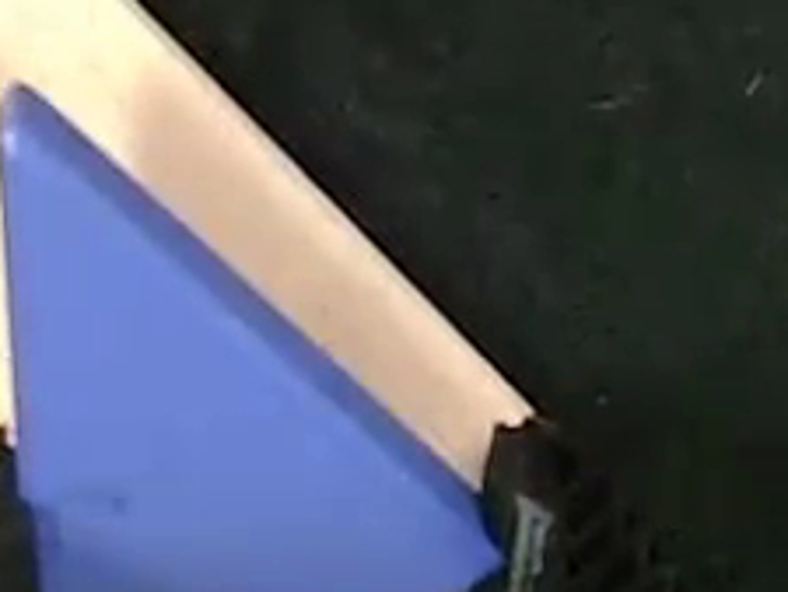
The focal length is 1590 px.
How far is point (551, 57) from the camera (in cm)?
13.5
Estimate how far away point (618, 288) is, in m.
0.141
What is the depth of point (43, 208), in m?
0.116
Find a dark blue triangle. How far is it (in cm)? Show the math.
Location: (243, 527)
Edge pixels: (23, 490), (435, 457)
Size in pixels = √((435 - 23)² + (490 - 457)²) = 413 px
True size ≈ 3.3 cm
Depth = focal length × true size / size in pixels = 1590 × 3.3 / 413 = 12.7 cm
